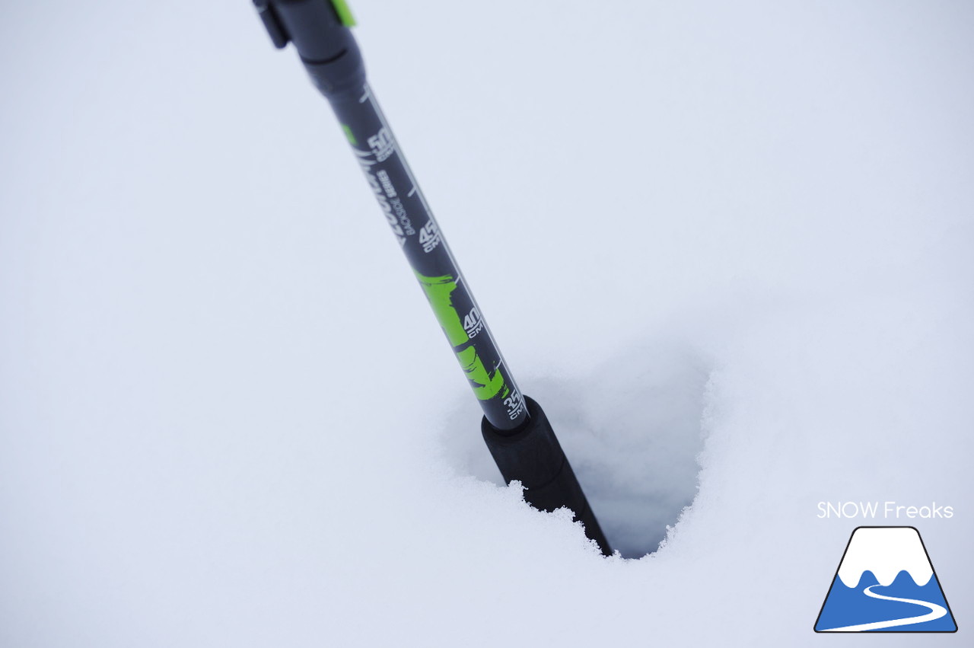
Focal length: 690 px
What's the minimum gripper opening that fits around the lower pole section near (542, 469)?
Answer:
2.7 centimeters
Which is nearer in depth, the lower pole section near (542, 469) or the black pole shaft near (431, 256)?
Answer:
the black pole shaft
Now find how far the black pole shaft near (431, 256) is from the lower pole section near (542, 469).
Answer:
13.4 centimeters
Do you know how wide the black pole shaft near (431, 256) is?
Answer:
1.7 centimeters
